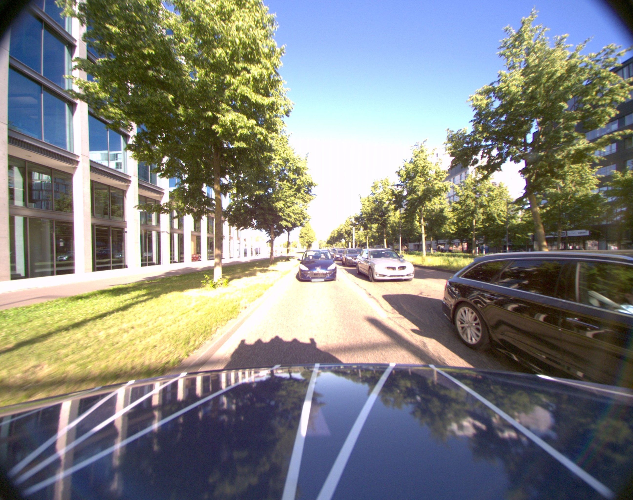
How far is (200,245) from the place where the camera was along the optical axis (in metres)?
31.2

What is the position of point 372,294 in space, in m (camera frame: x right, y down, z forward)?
(1.97, 1.50, 8.00)

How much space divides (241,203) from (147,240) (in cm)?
1300

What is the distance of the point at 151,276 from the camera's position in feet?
44.8

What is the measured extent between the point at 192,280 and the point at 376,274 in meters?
8.78

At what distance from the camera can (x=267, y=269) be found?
1656 cm

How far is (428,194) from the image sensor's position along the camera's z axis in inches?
635

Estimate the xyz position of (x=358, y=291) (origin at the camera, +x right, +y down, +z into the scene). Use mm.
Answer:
(1550, 1494, 8501)

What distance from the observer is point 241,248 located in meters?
43.6

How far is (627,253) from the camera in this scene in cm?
3221

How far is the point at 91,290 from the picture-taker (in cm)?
928

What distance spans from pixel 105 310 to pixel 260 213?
1103cm

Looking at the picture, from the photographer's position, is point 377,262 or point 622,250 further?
point 622,250

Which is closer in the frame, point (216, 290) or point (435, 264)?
point (216, 290)

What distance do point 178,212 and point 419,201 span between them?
17710 mm

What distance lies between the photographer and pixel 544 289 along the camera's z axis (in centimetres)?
237

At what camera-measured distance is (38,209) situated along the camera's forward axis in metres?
13.0

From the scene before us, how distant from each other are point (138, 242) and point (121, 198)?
7442mm

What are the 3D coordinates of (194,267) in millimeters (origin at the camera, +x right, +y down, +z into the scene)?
(-10924, 1308, 19735)

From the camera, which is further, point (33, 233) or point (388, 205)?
point (388, 205)

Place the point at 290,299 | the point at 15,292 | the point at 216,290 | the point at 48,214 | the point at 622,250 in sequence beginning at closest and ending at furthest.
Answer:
the point at 290,299 < the point at 216,290 < the point at 15,292 < the point at 48,214 < the point at 622,250

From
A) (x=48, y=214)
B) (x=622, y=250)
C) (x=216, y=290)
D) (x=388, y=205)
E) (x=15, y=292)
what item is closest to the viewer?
(x=216, y=290)

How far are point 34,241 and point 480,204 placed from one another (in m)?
40.4
